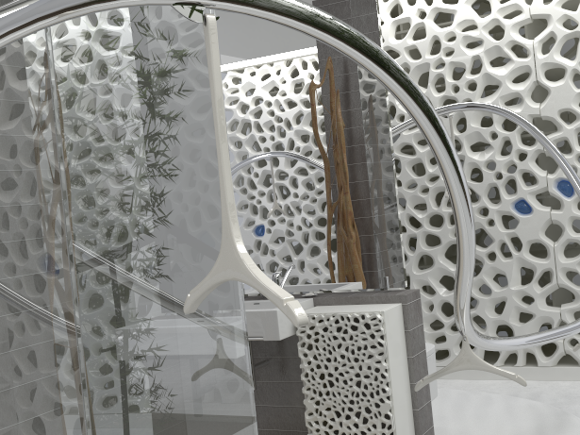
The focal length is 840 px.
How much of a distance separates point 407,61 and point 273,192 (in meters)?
2.44

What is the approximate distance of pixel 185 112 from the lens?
8.68ft

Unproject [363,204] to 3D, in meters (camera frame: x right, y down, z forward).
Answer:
(0.39, -0.07, 4.40)

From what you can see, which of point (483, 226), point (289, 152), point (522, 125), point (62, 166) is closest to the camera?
point (62, 166)

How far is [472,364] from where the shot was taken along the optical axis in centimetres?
315

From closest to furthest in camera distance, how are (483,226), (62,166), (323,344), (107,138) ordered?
1. (62,166)
2. (107,138)
3. (323,344)
4. (483,226)

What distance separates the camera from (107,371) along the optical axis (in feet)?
7.37

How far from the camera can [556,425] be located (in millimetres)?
4605

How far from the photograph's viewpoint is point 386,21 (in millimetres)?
6638

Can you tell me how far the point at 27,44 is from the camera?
7.20 feet

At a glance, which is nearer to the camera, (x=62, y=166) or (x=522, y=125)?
(x=62, y=166)

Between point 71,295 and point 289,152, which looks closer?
point 71,295

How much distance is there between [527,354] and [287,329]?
10.7ft

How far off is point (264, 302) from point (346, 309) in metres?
0.55

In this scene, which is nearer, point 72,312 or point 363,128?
point 72,312

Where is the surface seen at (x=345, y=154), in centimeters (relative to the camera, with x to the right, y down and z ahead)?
(30, -34, 443)

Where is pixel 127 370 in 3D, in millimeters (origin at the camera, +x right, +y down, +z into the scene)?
(-446, 420, 2315)

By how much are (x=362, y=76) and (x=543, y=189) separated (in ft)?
7.90

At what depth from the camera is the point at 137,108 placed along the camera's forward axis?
8.00 feet

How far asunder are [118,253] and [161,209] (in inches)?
9.4

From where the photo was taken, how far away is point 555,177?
6.10 metres

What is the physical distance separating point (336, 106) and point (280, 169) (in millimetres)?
479

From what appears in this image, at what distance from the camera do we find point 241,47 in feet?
15.4
